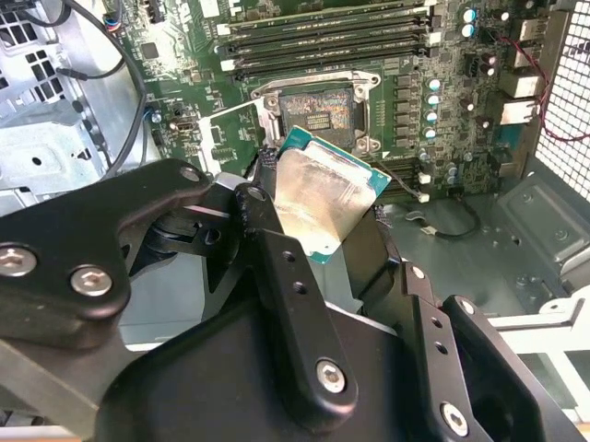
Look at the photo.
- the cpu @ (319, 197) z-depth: 143 millimetres
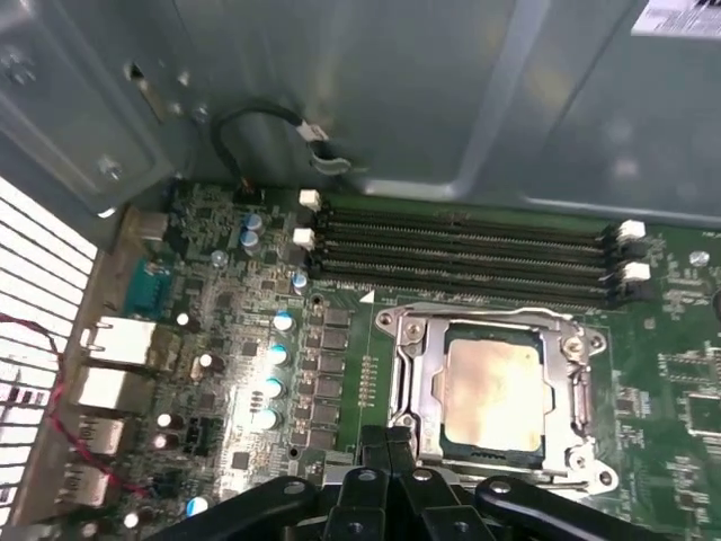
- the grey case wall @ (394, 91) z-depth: 164 millimetres
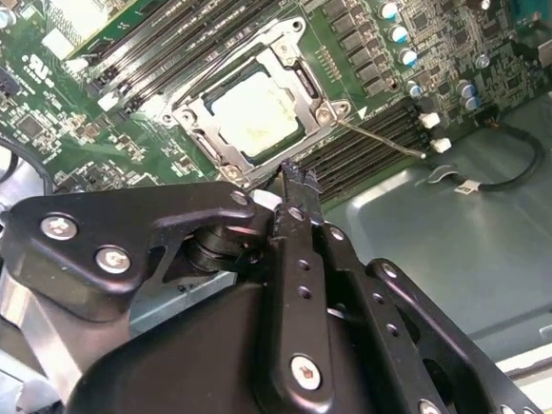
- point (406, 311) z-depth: 106 millimetres
